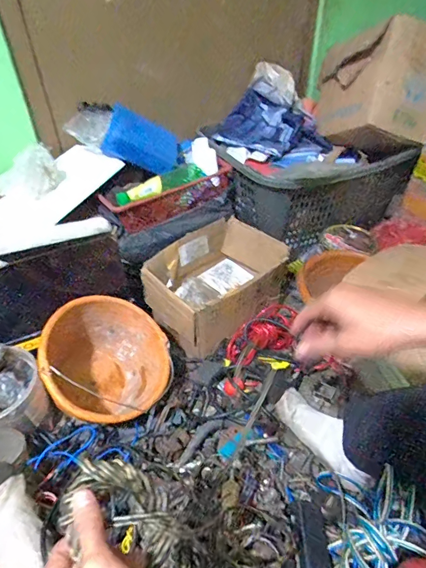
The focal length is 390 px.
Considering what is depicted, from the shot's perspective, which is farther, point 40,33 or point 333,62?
point 333,62

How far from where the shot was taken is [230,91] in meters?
1.163

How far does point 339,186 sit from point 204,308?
49.8 cm

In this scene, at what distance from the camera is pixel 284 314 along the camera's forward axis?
3.062ft

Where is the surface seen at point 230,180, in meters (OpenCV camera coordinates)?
(0.045, -0.265, 1.006)

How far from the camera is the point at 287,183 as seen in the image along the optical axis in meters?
0.931

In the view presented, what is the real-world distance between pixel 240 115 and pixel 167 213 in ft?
1.449

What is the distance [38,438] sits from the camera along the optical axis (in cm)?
71.9

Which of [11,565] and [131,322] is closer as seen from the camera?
[11,565]

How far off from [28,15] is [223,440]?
0.973 metres

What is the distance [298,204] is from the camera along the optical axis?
3.224 feet

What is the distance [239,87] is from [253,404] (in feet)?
2.931

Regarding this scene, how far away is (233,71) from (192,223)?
488 millimetres

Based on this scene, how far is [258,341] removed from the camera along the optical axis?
35.96 inches

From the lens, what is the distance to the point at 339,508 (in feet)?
2.181

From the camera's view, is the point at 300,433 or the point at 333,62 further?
the point at 333,62

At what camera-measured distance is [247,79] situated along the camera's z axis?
3.728 ft

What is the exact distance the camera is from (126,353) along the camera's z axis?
888 millimetres

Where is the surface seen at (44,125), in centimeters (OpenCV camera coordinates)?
(-41.8, -39.1, 96.7)

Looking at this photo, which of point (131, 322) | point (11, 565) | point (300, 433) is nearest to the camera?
point (11, 565)

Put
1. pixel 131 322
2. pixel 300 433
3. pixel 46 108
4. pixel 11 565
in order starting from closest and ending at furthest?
pixel 11 565 → pixel 300 433 → pixel 131 322 → pixel 46 108

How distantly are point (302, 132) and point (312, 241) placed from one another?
0.312 meters

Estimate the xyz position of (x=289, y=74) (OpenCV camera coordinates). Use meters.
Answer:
(0.225, -0.616, 1.152)
